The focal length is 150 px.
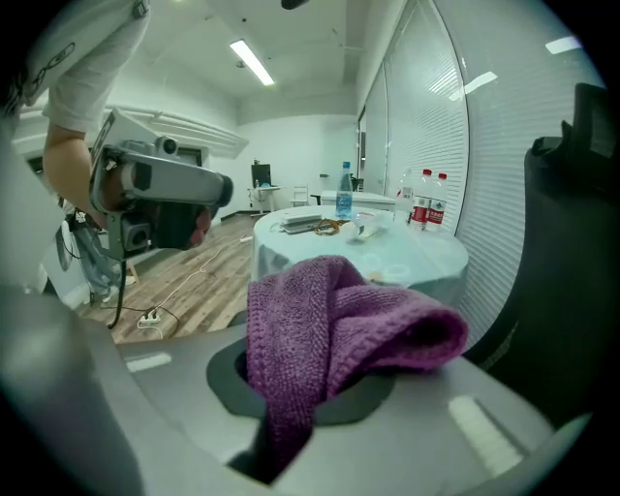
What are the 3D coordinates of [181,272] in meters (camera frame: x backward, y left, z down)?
(-1.415, 1.514, 0.354)

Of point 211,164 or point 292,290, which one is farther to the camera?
point 211,164

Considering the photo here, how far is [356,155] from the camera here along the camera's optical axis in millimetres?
3052

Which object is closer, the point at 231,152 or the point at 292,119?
the point at 292,119

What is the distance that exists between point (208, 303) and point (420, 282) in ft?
4.675

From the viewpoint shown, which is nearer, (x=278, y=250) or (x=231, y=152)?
(x=278, y=250)

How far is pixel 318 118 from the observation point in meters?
2.837

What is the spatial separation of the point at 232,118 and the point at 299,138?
1912 mm

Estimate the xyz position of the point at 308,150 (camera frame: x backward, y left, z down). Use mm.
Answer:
(-3192, -15, -2243)

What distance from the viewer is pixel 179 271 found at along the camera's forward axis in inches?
56.01

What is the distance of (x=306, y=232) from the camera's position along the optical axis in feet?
1.421

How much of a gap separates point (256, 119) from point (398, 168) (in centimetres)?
383.9

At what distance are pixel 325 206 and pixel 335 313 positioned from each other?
2.697 ft

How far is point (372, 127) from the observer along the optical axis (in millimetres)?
1732

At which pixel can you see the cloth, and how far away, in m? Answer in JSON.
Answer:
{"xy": [340, 319], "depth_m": 0.075}

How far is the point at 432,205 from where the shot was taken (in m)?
0.453

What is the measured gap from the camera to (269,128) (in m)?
3.078

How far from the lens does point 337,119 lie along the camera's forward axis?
109.47 inches
